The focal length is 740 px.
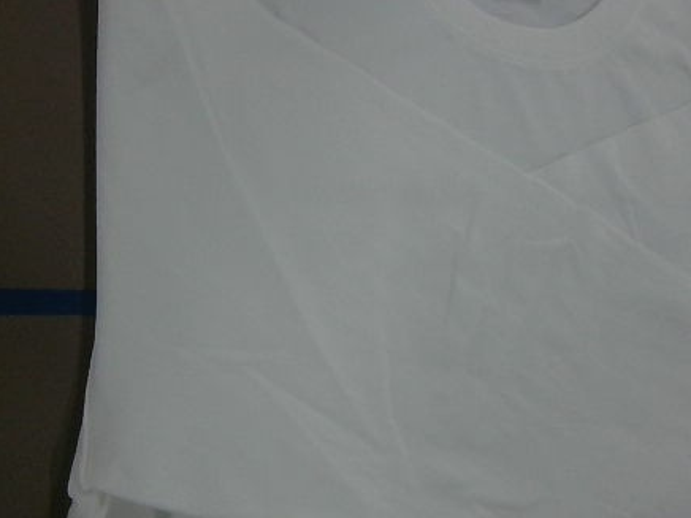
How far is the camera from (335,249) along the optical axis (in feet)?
1.093

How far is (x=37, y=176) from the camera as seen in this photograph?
0.956 ft

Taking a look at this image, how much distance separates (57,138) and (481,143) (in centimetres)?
20.4

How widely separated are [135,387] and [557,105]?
0.264 meters

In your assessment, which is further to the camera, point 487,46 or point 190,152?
point 487,46

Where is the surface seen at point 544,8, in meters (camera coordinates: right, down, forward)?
(0.112, -0.142, 0.415)

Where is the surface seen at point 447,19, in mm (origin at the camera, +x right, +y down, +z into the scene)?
(54, -127, 387)

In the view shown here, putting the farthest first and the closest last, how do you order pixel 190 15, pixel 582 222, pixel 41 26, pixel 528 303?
pixel 582 222 → pixel 528 303 → pixel 190 15 → pixel 41 26

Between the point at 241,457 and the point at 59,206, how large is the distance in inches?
4.89

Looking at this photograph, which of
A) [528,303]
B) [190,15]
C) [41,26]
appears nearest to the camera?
[41,26]

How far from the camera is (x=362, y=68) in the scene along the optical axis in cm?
36.0

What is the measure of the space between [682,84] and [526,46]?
0.109 meters

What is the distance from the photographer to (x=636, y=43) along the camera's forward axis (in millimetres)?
435

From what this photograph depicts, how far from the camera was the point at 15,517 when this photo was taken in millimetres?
264

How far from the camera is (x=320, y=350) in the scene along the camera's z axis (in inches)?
12.57

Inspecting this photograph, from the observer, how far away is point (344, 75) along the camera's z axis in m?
0.356

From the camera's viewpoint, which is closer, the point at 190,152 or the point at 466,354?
the point at 190,152

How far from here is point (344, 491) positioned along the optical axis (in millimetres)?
310

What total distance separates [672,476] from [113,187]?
298 mm

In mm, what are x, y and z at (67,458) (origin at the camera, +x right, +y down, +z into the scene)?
(-104, 74, 275)

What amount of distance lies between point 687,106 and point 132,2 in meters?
0.319

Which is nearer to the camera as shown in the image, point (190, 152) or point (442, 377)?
point (190, 152)

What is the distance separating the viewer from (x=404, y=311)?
1.111ft
